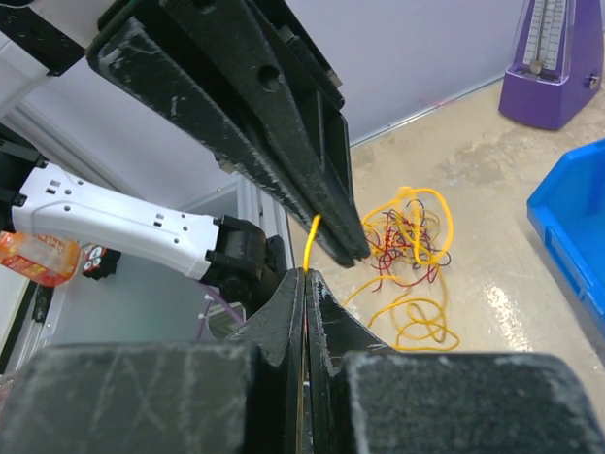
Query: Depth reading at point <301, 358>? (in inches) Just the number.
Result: 3.0
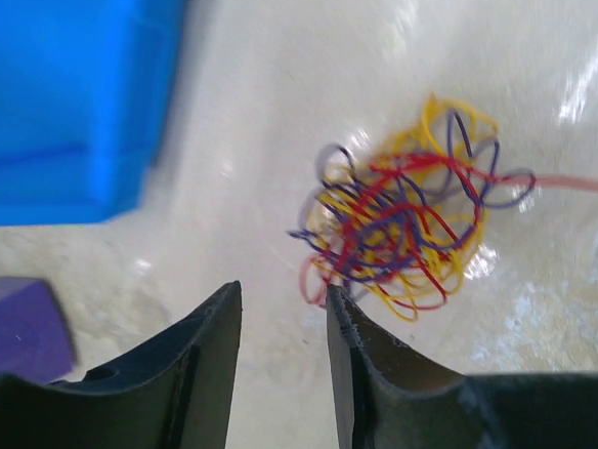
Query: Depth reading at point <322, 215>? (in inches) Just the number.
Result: 9.4
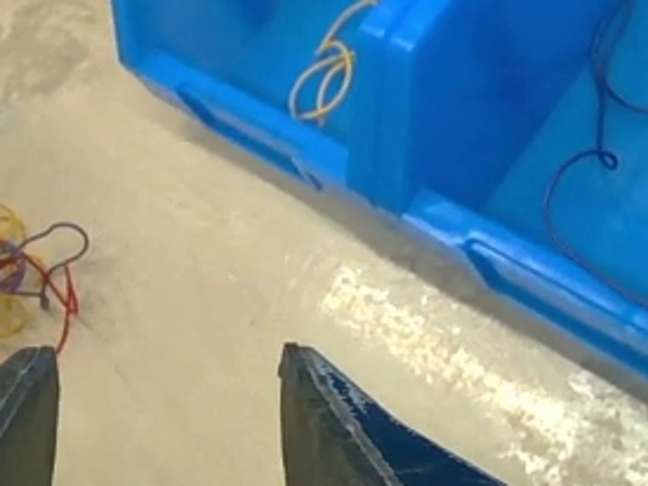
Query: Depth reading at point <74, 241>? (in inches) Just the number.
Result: 18.2
